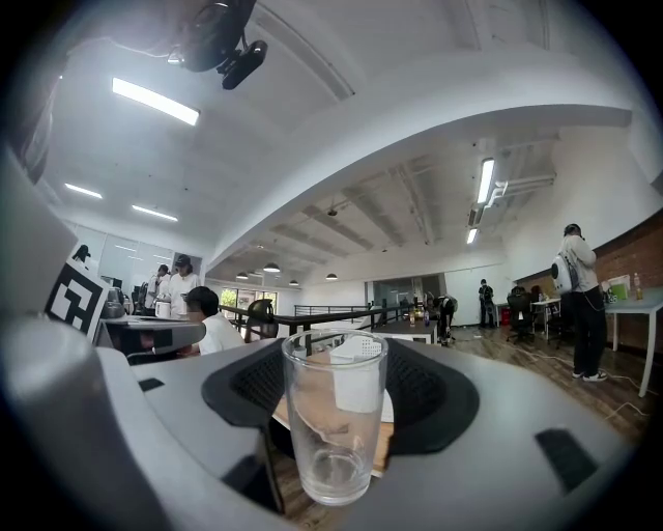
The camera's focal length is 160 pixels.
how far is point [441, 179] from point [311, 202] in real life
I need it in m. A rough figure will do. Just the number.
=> 3.1
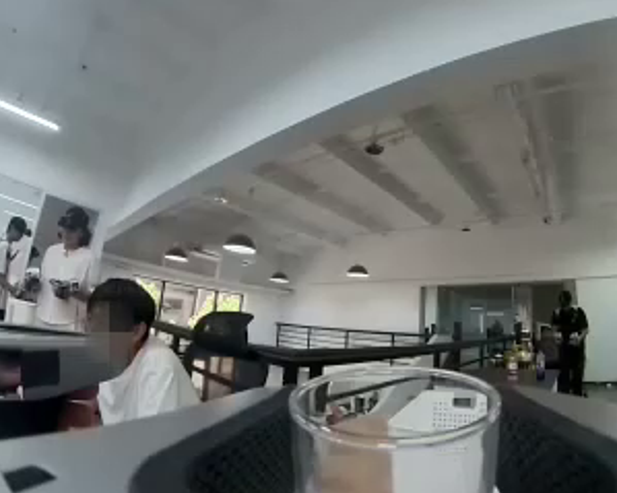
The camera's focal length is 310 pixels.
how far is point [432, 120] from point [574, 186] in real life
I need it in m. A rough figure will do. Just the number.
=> 3.0
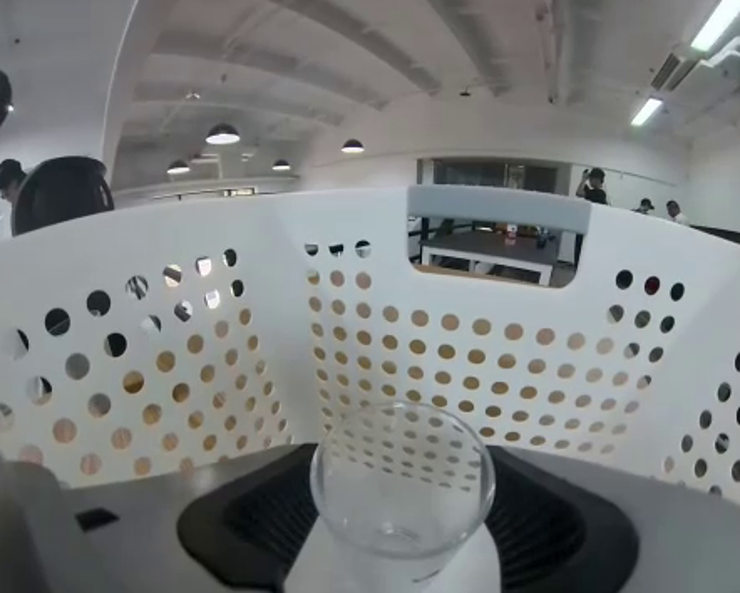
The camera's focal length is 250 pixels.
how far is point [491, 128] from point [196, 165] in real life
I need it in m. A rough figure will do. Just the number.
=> 7.2
